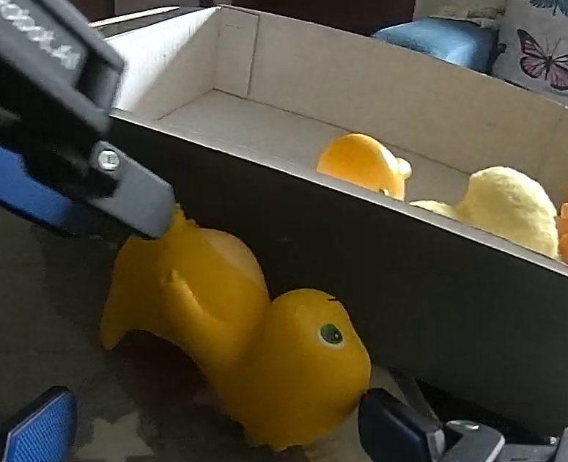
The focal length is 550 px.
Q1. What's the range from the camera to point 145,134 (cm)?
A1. 19.6

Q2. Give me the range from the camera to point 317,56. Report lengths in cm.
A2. 35.3

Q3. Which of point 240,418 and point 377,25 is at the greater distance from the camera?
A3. point 377,25

